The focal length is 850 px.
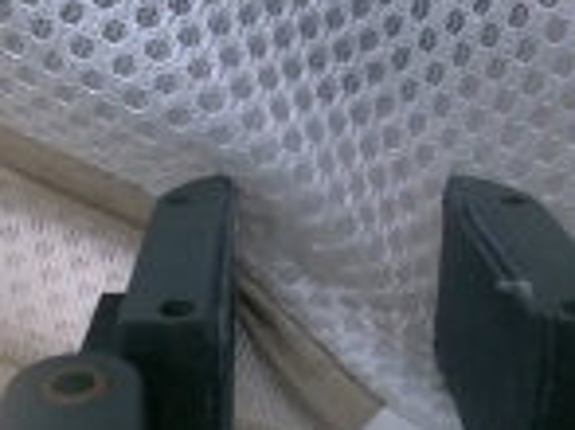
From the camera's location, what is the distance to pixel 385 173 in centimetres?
11.4

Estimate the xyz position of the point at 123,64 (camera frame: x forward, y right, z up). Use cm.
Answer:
(12.3, -2.4, 2.2)

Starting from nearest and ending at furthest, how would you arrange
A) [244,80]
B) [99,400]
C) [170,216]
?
1. [99,400]
2. [170,216]
3. [244,80]

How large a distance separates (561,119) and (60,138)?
0.218ft

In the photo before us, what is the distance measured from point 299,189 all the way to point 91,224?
0.138ft

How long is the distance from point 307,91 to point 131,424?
0.188 ft

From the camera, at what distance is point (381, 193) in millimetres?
115

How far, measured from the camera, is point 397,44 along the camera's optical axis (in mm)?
110

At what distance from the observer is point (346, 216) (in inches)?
4.53

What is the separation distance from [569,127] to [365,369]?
1.66 inches

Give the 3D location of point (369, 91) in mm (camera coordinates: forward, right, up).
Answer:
(109, 10, 16)

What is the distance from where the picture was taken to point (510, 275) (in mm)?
85

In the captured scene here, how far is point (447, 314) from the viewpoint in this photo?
0.338 ft

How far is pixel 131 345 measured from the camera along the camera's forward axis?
0.075 metres

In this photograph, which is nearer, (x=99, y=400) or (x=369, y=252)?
(x=99, y=400)

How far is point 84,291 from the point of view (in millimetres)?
129

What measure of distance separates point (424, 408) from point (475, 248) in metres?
0.032

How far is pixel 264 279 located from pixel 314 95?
29mm

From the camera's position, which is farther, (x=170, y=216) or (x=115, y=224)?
(x=115, y=224)

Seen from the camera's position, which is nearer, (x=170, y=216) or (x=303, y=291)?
(x=170, y=216)

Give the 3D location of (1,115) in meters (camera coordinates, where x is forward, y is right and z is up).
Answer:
(0.133, -0.045, 0.016)

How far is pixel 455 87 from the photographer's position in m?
0.106

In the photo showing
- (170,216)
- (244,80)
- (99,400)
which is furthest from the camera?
(244,80)
